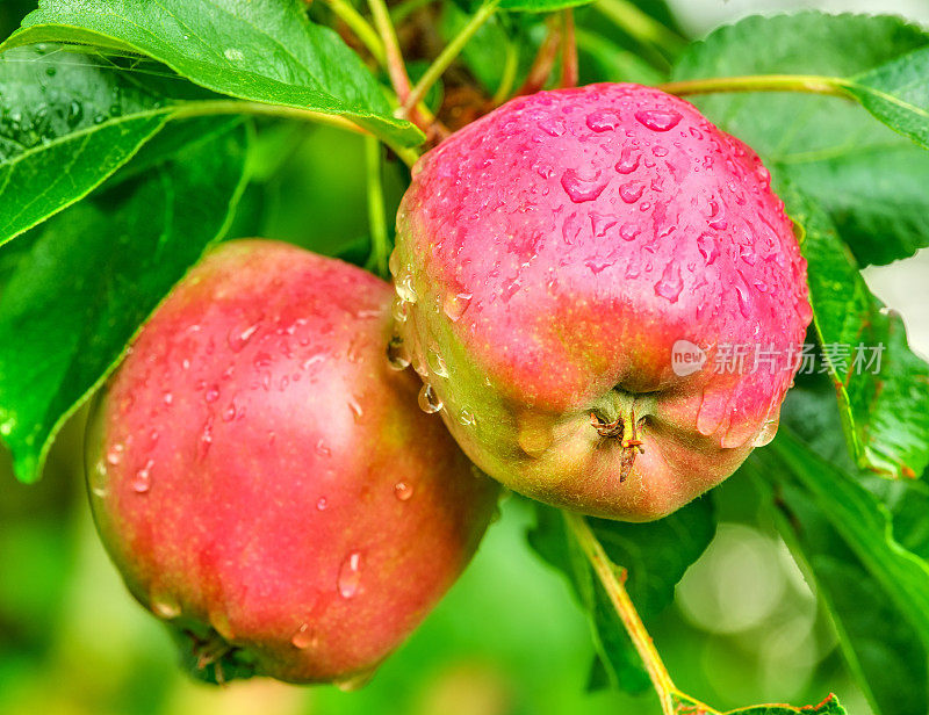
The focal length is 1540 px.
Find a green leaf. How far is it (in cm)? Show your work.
Pixel: (641, 567)
Endpoints: (597, 655), (699, 499)
Span in pixels = √((699 - 597)² + (655 - 499)²) = 186 px
Actual span ≈ 3.4 cm
Distance from the camera = focal length · actual span / span in pixels = 1540 · 3.4 / 186 = 28.2 cm
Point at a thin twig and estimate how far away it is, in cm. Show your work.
Pixel: (761, 84)
Endpoints: (659, 86), (844, 84)
Span in pixels = √((844 - 659)² + (86 - 84)²) = 185 px
Actual span ≈ 3.2 cm
Distance from the camera = focal length · actual span / span in pixels = 1540 · 3.2 / 185 = 26.6 cm
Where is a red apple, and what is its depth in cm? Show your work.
Pixel: (280, 470)
Endpoints: (214, 251), (343, 679)
Span in pixels = √((343 - 214)² + (679 - 251)²) = 447 px
Actual span ≈ 7.3 cm
Distance from the camera = focal length · actual span / span in pixels = 1540 · 7.3 / 447 = 25.1 cm
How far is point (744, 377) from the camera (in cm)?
21.8
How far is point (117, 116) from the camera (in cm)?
25.0
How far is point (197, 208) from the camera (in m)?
0.278
